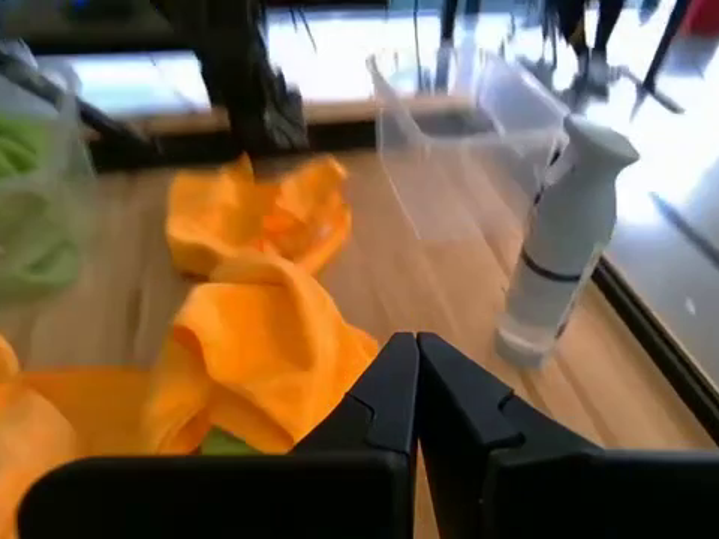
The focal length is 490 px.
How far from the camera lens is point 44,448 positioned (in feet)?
1.188

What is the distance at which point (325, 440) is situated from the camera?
0.061m

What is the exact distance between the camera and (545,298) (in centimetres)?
39.2

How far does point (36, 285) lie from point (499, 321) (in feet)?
1.537

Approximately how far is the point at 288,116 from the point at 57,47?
1.637 ft

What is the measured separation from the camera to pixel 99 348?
47.4 centimetres

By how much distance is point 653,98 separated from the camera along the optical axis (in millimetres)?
3014

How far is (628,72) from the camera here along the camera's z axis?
3261 millimetres

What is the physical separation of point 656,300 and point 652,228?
0.459 m

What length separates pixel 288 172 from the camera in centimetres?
69.9

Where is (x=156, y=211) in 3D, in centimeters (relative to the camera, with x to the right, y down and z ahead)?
(-25.9, -7.4, 62.9)

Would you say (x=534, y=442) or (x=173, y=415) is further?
(x=173, y=415)

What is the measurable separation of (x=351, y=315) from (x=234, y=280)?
5.63 inches

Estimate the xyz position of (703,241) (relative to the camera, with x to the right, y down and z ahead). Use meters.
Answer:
(1.453, -0.117, 1.994)

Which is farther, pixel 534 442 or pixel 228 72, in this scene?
pixel 228 72

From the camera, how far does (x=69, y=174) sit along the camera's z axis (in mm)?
500

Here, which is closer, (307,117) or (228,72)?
(228,72)
